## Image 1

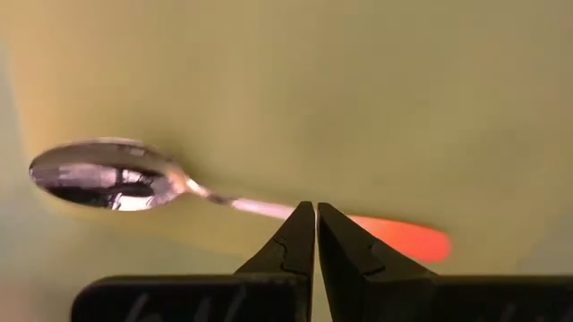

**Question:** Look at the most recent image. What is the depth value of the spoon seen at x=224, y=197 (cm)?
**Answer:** Approximately 12.8 cm

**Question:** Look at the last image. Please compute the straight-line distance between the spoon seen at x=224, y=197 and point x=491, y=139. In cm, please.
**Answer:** Approximately 11.0 cm

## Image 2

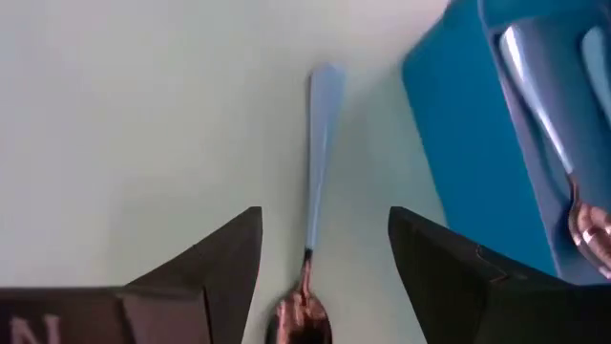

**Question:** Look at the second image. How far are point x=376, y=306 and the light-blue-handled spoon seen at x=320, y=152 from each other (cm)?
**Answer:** Approximately 9.0 cm

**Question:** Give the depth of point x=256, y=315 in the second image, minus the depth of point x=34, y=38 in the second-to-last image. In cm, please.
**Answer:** 5.2 cm

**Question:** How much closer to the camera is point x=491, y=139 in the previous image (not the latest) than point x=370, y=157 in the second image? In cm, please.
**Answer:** 6.3 cm

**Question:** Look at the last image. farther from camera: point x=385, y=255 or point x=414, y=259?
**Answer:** Point x=385, y=255

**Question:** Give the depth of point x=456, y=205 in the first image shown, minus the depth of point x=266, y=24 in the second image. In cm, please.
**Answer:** -3.8 cm

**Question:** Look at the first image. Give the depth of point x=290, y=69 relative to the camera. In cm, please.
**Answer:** Approximately 10.4 cm

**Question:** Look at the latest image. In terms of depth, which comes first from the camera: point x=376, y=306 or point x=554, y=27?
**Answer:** Point x=376, y=306

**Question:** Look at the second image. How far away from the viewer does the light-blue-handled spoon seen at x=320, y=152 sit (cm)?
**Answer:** Approximately 16.5 cm

